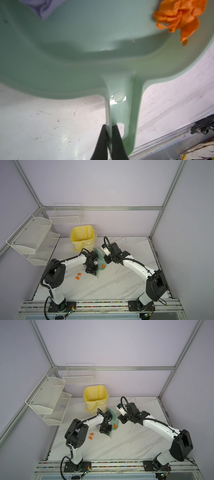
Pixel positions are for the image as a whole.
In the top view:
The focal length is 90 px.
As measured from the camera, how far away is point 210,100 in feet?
0.66

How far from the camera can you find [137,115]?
3.02 inches

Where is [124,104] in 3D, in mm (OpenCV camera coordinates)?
(15, 19, 78)

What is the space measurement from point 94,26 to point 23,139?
143 millimetres

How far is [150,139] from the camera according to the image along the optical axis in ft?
0.78

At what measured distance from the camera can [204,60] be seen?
0.12 meters

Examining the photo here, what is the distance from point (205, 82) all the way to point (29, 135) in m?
0.27

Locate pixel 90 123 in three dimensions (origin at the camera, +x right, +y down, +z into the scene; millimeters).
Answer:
(-23, 58, 130)

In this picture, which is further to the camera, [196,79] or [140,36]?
[196,79]

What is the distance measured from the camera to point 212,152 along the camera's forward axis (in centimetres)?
49.9

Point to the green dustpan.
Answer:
[81, 55]

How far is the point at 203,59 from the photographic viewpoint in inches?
4.62

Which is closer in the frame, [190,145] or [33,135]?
[33,135]

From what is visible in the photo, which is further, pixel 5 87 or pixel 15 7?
pixel 5 87

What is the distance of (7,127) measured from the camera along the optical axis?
9.6 cm

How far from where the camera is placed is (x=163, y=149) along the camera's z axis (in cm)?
34.8

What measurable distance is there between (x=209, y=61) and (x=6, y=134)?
26.5 cm

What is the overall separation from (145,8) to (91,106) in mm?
104
